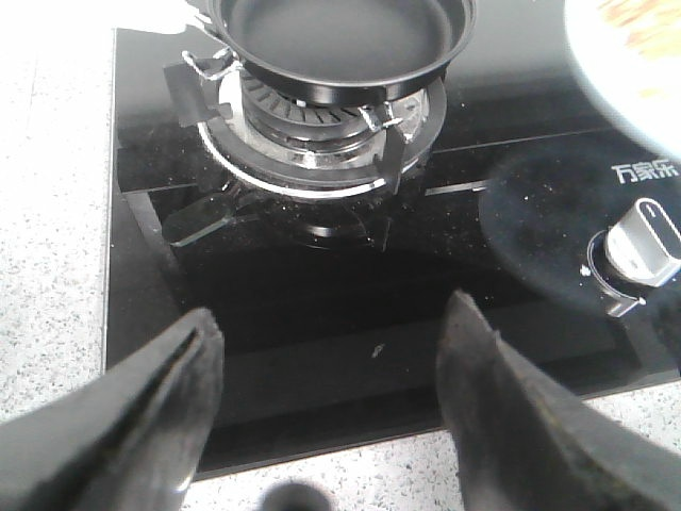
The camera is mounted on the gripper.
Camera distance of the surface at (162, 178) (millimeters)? approximately 350 millimeters
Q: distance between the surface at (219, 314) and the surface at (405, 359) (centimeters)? approximately 10.8 centimeters
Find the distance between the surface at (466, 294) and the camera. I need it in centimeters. approximately 31.2 centimeters
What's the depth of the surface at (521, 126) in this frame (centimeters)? approximately 38.9 centimeters
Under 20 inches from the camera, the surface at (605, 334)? yes
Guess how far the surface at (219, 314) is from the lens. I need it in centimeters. approximately 29.8 centimeters
